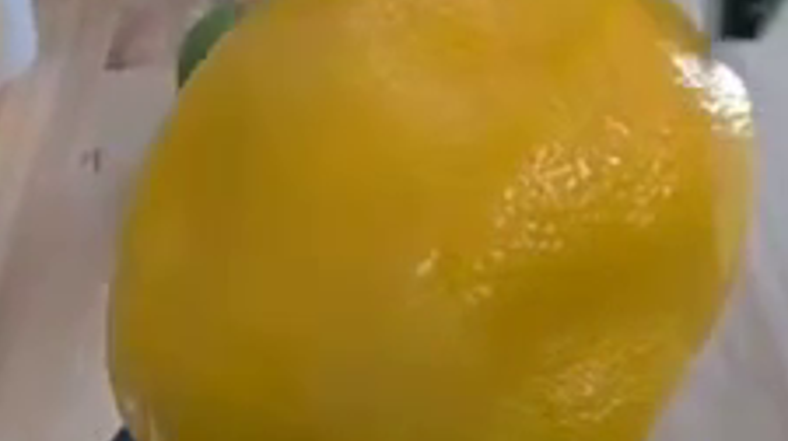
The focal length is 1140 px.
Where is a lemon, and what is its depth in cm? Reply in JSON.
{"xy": [432, 351], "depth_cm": 7.5}
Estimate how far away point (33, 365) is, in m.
0.32
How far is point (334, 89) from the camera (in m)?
0.08
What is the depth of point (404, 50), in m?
0.08
